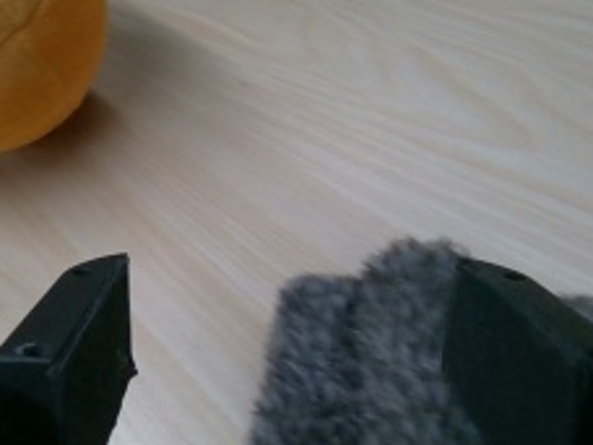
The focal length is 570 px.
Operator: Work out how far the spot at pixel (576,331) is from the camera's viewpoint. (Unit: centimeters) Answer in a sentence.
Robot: The distance between the lens and the spot at pixel (576,331) is 8 centimeters.
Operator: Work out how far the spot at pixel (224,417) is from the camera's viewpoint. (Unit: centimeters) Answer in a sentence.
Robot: The distance between the lens and the spot at pixel (224,417) is 16 centimeters.
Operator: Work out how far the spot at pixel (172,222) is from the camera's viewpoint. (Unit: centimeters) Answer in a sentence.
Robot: The distance between the lens and the spot at pixel (172,222) is 21 centimeters.
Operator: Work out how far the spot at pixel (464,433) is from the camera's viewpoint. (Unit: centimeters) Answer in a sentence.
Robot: The distance between the lens and the spot at pixel (464,433) is 13 centimeters.
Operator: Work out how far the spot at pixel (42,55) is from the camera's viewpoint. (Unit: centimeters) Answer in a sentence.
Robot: The distance between the lens and the spot at pixel (42,55) is 19 centimeters.
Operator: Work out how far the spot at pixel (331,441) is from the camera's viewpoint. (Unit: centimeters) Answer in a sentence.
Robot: The distance between the lens and the spot at pixel (331,441) is 14 centimeters.
